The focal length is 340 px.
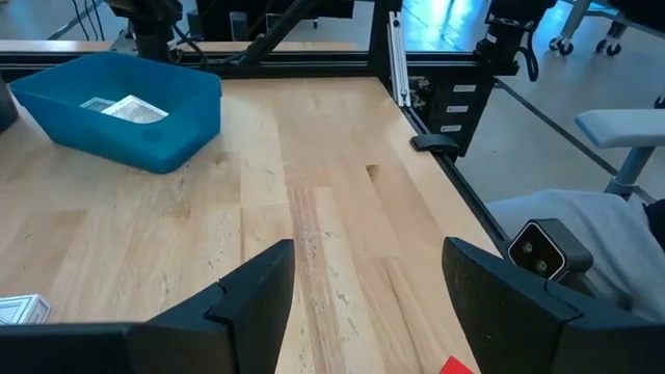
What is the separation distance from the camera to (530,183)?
1.74m

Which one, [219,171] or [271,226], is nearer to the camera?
[271,226]

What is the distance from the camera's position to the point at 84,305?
9.54 inches

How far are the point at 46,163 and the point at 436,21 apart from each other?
382.9 centimetres

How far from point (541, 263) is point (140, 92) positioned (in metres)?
0.49

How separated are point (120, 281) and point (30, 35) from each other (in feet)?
12.24

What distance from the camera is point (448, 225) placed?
32.8 centimetres

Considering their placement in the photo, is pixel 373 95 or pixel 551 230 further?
pixel 373 95

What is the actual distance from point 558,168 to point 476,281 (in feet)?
7.07

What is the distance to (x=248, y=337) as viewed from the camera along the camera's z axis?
67 mm

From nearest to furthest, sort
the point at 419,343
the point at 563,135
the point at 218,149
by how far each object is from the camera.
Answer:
the point at 419,343
the point at 218,149
the point at 563,135

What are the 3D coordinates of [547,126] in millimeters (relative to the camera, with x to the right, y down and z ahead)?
(1410, -427, 2220)

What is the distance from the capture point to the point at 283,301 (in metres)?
0.09

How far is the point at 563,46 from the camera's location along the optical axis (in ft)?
10.95

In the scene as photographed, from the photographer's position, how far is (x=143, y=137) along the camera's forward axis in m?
0.32

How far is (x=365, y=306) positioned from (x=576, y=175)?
6.685 feet

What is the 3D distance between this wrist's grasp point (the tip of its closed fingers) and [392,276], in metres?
0.18

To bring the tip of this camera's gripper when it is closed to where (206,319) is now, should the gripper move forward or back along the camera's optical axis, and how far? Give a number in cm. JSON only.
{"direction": "back", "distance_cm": 5.1}

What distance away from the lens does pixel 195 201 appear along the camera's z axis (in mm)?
331

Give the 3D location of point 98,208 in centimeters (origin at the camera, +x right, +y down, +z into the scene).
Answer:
(-22.4, 1.7, 31.5)

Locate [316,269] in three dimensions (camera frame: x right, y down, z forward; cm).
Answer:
(-1.6, 6.6, 28.0)

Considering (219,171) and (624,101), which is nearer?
(219,171)

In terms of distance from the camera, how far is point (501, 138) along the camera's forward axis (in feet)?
6.77

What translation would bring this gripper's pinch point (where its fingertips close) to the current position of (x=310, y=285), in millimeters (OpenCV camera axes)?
(-30, 57, 159)

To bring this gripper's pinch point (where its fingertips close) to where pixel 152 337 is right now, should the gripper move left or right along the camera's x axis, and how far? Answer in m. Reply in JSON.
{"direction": "left", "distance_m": 0.031}

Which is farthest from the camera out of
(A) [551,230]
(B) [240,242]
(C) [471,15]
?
(C) [471,15]

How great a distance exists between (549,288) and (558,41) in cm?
423.5
